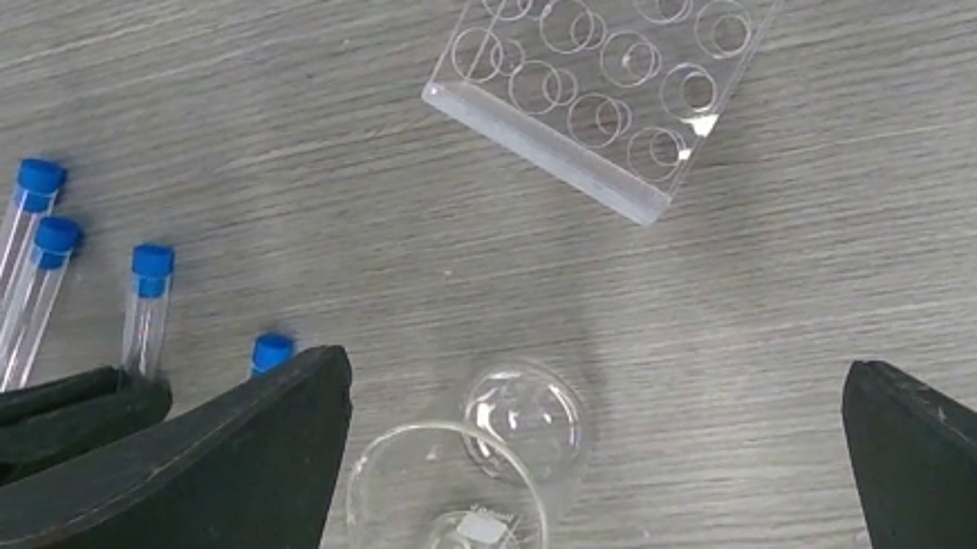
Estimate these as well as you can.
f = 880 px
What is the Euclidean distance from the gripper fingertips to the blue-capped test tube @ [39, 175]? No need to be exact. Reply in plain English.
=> About 26 cm.
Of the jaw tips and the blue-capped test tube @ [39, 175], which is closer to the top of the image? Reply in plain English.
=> The blue-capped test tube @ [39, 175] is closer to the top edge than the jaw tips.
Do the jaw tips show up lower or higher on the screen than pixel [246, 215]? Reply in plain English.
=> In the image, the jaw tips appear lower than pixel [246, 215].
